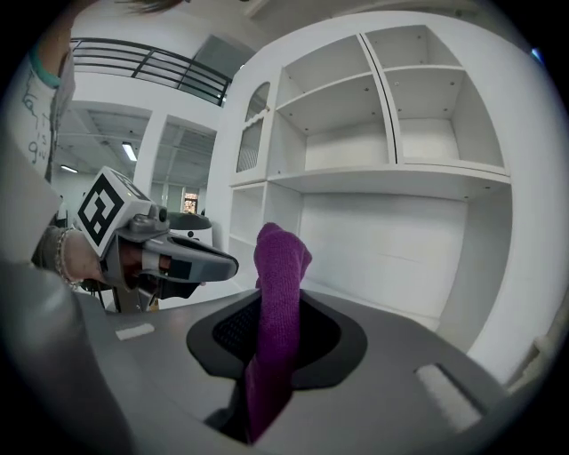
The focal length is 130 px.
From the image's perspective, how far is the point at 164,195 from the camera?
4696 millimetres

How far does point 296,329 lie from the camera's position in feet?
0.226

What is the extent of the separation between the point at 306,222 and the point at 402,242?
1.387ft

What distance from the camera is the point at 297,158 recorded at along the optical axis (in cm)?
60.6

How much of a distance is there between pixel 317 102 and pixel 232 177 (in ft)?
1.681

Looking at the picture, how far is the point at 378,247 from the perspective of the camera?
0.443 m

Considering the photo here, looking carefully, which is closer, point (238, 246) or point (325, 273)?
point (325, 273)

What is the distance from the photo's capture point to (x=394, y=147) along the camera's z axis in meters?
0.222

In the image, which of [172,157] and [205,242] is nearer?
[205,242]

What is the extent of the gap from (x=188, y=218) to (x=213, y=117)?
1.729 m

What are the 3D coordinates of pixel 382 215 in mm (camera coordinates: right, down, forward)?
(374, -30, 435)

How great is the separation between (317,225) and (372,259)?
279 mm

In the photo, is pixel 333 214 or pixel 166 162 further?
pixel 166 162

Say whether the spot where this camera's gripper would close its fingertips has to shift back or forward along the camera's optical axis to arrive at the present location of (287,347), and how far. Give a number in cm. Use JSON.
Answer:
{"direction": "back", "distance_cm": 4.4}

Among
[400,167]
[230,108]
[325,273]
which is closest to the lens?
[400,167]

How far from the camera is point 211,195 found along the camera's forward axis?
1627 millimetres

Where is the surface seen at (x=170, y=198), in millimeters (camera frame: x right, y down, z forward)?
(-5083, -1127, 4983)

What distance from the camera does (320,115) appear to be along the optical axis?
1.546ft

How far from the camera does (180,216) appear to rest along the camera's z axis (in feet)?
3.129

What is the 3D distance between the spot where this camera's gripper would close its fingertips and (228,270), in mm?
70

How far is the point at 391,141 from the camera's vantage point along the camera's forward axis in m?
0.224

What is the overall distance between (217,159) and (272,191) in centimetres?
151.0

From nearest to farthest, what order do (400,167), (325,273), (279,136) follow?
1. (400,167)
2. (279,136)
3. (325,273)

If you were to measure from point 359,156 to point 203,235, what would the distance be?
1.273m

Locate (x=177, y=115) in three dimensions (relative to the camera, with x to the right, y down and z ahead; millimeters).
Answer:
(-1429, -1462, 1236)

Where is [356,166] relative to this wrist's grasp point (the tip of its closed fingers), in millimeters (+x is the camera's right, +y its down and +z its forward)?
(184, -189, 176)

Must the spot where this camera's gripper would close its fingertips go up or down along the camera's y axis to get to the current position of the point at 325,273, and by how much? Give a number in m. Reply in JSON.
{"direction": "down", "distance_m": 0.177}
